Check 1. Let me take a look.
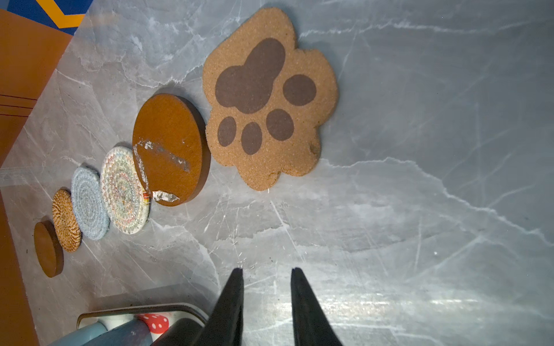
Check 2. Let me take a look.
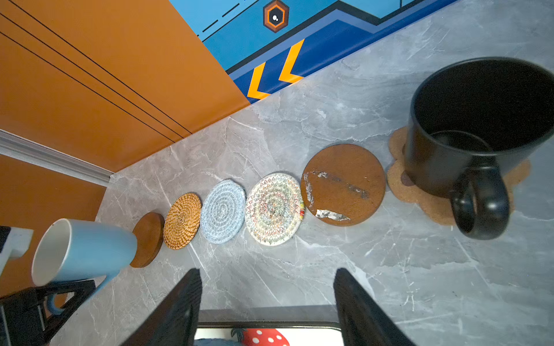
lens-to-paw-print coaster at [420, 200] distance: 216 mm
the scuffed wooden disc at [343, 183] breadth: 108 mm
